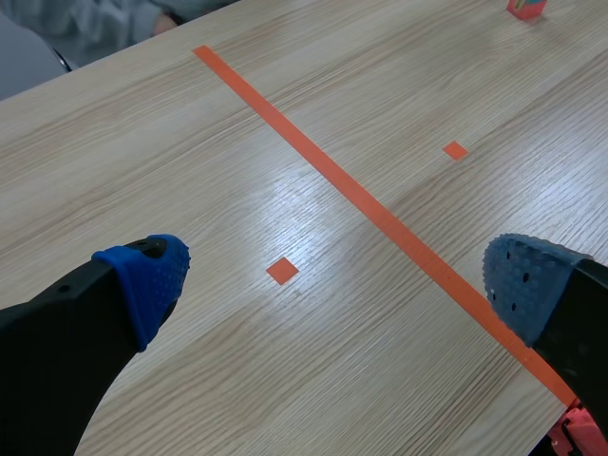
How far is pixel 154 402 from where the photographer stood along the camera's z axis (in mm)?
265

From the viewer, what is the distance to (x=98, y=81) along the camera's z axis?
454mm

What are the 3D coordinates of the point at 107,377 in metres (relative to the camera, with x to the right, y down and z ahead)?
(-0.044, 0.031, 0.082)

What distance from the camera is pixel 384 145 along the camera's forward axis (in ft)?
1.263

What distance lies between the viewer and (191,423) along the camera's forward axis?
10.13 inches

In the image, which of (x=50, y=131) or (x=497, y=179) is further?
(x=50, y=131)

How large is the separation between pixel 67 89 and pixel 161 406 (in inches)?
15.70

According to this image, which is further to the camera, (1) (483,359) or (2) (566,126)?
(2) (566,126)

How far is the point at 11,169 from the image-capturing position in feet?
1.266

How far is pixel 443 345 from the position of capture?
0.279 meters

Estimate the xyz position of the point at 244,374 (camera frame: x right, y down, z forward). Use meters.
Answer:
(-0.046, 0.102, 0.273)

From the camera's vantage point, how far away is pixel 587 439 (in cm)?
22.9

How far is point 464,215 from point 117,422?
1.064 ft

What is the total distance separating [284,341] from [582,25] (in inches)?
21.97

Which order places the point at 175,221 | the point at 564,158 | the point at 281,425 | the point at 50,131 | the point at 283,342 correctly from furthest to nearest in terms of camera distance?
the point at 50,131 → the point at 564,158 → the point at 175,221 → the point at 283,342 → the point at 281,425

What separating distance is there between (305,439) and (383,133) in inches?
11.70

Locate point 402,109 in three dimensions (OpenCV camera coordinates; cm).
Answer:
(10.5, -14.0, 41.2)

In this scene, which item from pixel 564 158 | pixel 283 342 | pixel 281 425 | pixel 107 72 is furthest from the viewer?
pixel 107 72

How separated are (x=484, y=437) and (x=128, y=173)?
38.2 cm

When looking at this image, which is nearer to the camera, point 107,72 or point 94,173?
point 94,173

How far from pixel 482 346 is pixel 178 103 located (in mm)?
397

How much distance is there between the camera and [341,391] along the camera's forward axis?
0.265m

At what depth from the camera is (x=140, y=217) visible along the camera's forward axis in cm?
34.9
